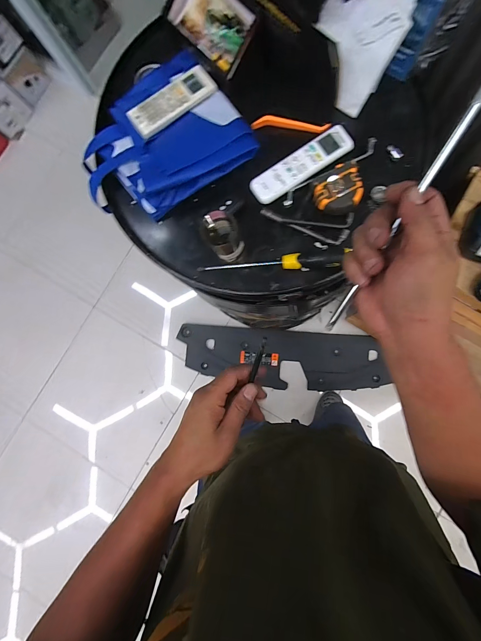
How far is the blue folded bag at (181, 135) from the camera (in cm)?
49.7
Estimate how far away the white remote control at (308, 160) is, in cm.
48.6
